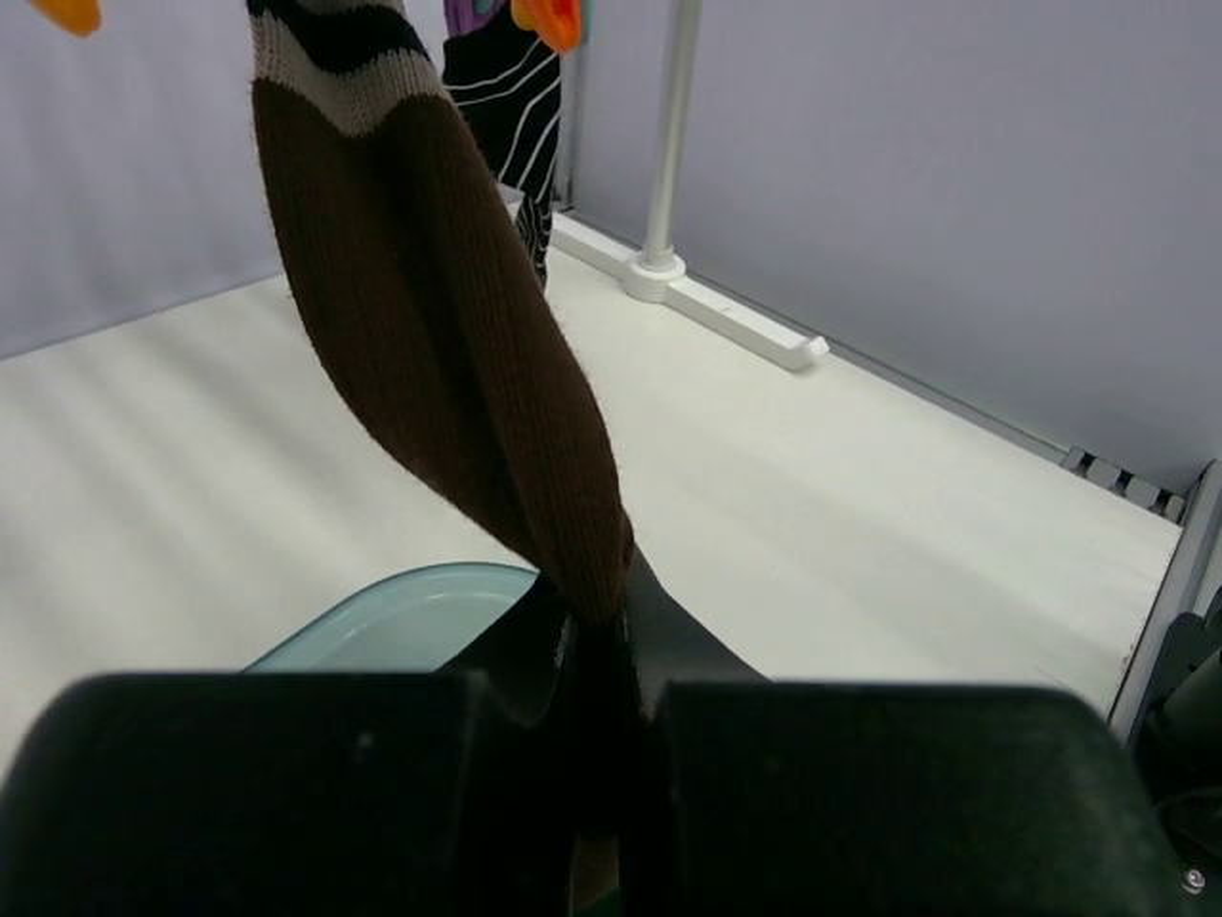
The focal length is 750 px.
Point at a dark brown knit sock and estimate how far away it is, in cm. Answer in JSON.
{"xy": [440, 363], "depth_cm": 10.5}
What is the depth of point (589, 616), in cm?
10.5
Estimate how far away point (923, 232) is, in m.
0.676
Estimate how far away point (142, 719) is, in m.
0.033
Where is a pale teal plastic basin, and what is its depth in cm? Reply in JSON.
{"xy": [392, 608], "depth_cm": 30.6}
